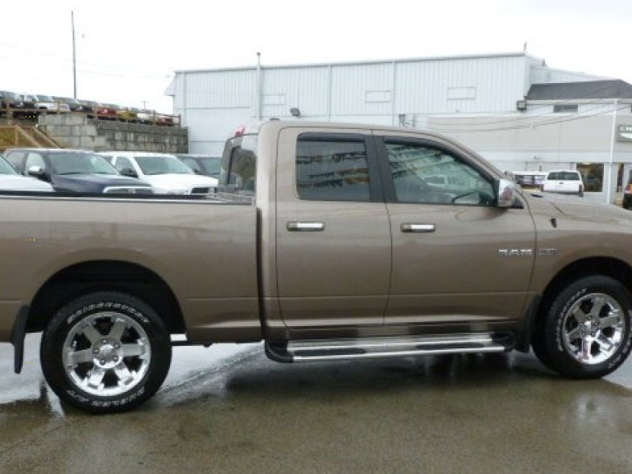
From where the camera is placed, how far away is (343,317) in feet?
17.5

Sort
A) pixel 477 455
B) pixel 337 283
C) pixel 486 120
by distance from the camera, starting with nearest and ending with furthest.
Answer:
pixel 477 455, pixel 337 283, pixel 486 120

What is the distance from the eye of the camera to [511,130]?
45.8 metres

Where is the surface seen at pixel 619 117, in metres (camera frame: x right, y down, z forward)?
(17.81, -7.03, 44.54)

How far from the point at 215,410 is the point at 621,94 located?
49195 millimetres

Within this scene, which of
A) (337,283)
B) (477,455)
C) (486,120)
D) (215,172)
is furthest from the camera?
(486,120)

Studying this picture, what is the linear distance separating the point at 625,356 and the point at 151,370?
3.72 m

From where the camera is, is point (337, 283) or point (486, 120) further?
point (486, 120)

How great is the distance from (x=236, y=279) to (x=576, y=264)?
2.73m

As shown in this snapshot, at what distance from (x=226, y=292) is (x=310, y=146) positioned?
4.05ft

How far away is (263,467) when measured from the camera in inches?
163

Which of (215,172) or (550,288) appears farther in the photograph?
(215,172)

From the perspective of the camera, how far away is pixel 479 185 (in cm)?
567

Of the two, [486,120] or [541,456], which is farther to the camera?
[486,120]

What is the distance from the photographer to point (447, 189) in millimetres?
5610

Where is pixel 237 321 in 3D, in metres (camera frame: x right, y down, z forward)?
(-0.55, 0.59, 5.14)

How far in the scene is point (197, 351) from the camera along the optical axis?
6751mm

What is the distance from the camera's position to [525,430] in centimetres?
483

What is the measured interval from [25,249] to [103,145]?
110 ft

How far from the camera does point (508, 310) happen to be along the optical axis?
18.6 ft

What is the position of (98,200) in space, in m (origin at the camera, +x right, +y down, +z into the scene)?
(-1.44, -0.24, 4.81)

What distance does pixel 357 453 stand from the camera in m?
4.35

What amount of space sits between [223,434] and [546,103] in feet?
152
